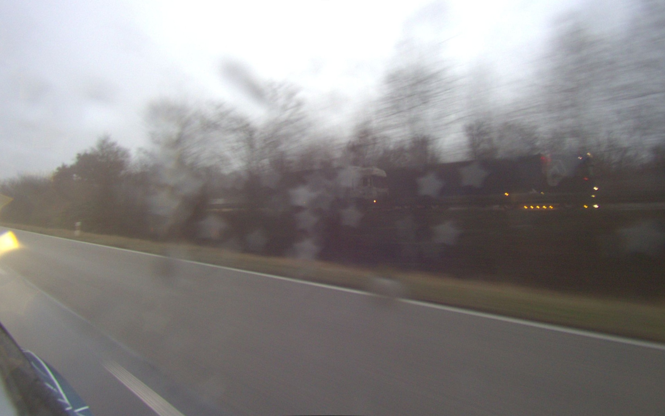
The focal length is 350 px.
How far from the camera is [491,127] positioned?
11.9 meters

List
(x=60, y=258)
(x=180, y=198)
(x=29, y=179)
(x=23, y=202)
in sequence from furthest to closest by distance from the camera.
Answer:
1. (x=23, y=202)
2. (x=29, y=179)
3. (x=180, y=198)
4. (x=60, y=258)

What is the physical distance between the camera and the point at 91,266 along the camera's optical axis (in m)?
9.76

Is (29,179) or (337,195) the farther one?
(29,179)

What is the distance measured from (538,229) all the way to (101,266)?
37.5ft

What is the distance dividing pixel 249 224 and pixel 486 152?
9.78 meters

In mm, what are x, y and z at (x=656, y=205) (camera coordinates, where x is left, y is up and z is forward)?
(-6618, 22, 6950)

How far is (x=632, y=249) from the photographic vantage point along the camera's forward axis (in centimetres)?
711

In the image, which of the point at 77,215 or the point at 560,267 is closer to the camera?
the point at 560,267

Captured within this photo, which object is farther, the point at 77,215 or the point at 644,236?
the point at 77,215

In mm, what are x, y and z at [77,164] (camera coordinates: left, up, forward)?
(33631, 5591, 46449)

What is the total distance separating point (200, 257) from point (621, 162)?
12248mm

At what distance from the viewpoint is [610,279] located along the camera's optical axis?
23.7ft

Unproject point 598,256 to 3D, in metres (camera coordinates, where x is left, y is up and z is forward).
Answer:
(-5.73, -1.02, 7.31)

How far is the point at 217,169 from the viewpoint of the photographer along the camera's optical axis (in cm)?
1877

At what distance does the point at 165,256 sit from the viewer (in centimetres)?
1152

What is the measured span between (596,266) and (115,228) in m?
28.7

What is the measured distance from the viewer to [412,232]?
10.3m

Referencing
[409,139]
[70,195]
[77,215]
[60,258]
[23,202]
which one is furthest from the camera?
[23,202]

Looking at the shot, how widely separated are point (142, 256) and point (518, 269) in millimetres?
11534

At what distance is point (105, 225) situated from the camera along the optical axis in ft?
88.1

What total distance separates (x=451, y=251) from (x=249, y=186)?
973 cm

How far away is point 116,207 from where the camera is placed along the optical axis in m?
27.4
